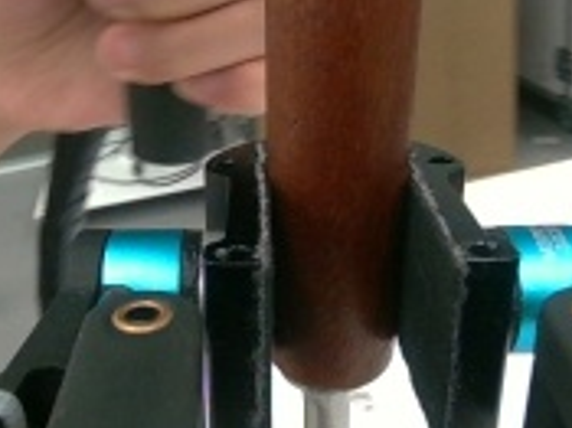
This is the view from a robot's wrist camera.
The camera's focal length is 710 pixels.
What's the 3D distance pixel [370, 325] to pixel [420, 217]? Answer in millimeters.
18 millimeters.
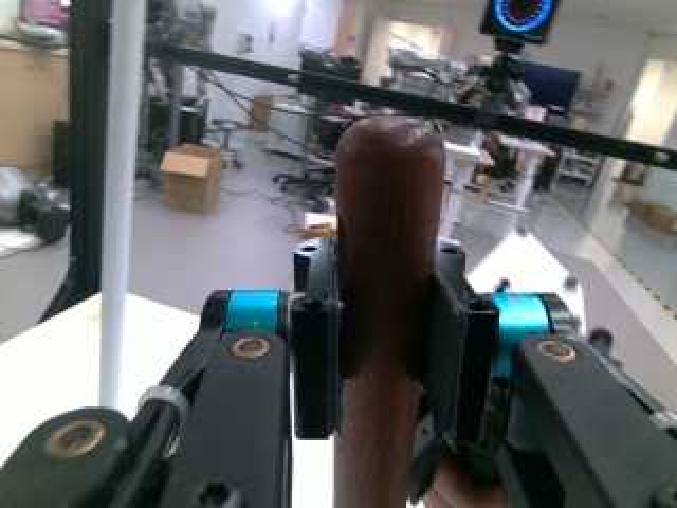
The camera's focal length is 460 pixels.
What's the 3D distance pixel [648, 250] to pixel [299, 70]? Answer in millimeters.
4486 millimeters.
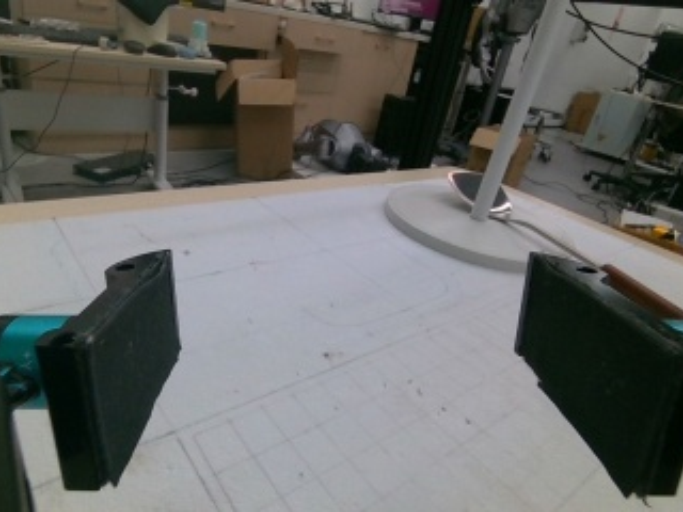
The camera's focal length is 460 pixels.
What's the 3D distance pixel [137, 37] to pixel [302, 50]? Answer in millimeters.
1480 millimeters.
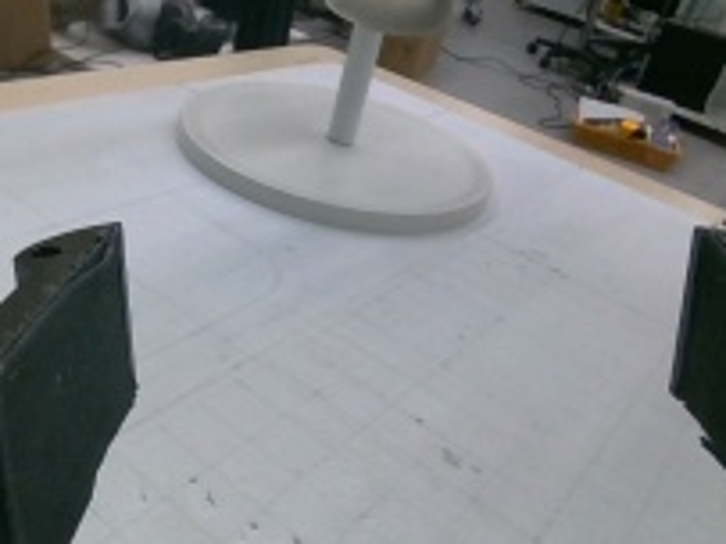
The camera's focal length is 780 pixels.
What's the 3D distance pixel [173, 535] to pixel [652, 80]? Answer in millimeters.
3595 millimeters.
